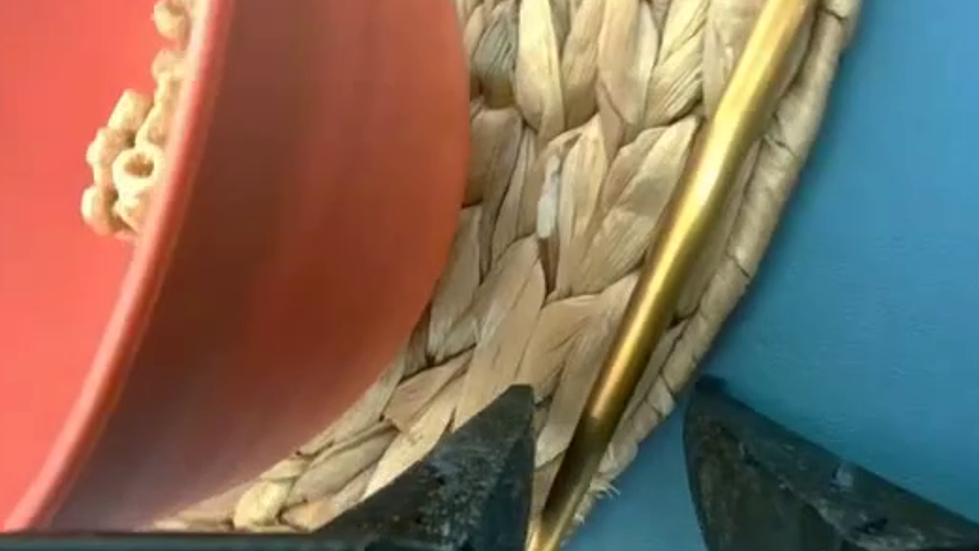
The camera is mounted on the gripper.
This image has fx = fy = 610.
Query: The red bowl at column 265, row 207 would fall on which page of a book spread, left or right, if the image is printed as-is?
Result: left
Query: Which side of the photo is the red bowl at column 265, row 207 not on, left or right?
Result: right
